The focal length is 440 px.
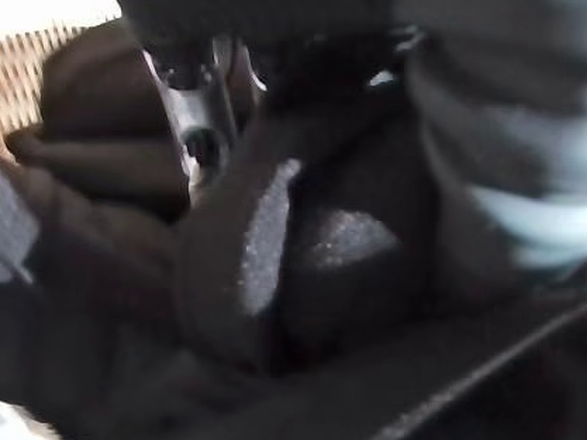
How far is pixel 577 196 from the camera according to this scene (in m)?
0.073

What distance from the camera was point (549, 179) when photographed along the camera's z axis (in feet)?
0.231

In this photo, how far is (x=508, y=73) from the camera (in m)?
0.062

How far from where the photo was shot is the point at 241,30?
7.9 cm

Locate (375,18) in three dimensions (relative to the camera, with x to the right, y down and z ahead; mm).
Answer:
(12, -28, 68)

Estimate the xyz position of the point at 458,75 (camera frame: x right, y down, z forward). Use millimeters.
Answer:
(24, -20, 68)

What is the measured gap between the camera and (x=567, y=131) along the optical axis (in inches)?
2.50

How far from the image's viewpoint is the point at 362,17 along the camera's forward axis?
0.225 ft

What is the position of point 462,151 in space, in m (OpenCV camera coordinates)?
(0.028, -0.011, 0.075)

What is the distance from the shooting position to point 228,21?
7.8cm

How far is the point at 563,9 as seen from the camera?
2.04 inches

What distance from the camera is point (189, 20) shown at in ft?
0.265

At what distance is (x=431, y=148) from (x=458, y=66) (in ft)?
0.051
